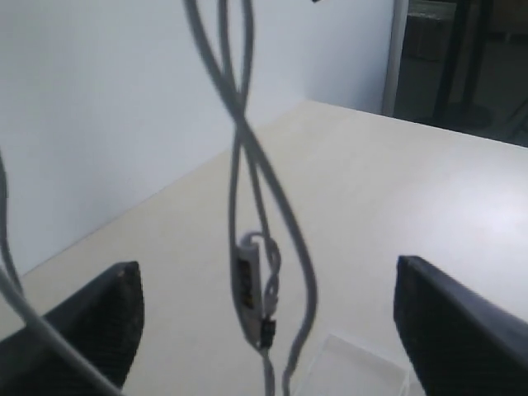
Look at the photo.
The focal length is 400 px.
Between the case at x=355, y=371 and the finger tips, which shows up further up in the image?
the finger tips
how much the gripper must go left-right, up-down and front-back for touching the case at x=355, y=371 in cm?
right by 9.8 cm, then down by 27.2 cm, then forward by 23.5 cm
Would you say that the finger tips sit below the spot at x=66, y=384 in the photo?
no
